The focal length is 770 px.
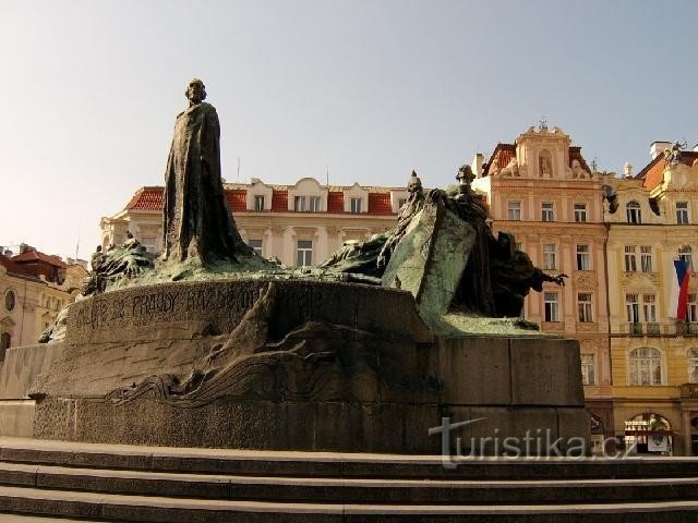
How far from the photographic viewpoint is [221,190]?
1090cm

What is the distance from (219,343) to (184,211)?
2.77 meters

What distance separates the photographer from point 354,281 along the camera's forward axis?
33.0 ft

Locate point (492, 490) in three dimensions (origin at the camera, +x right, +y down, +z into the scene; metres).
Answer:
(1.18, 1.89, 6.32)

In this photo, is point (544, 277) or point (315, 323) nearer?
point (315, 323)

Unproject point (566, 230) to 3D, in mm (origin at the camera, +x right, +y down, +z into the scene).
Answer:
(11500, -1643, 40531)

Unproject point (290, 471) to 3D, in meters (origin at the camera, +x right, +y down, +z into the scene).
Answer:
(-0.50, 1.78, 6.52)

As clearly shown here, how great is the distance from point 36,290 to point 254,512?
46.8 m

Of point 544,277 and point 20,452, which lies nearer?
point 20,452

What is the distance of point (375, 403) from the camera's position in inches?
328

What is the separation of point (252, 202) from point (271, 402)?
32.4 m

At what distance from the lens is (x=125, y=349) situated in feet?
29.6

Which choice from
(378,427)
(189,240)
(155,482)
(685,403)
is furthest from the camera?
(685,403)

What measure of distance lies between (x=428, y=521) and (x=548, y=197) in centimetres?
3703

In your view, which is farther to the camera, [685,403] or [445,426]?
[685,403]

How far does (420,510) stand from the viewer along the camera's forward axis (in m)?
5.89

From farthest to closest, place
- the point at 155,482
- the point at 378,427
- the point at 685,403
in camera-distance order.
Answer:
the point at 685,403 → the point at 378,427 → the point at 155,482

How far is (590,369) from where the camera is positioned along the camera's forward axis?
38719 mm

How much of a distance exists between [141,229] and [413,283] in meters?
30.5

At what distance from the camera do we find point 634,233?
4091 cm

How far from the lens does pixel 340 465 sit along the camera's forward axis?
6.57m

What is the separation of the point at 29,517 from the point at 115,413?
262cm

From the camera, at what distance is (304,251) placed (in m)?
39.0
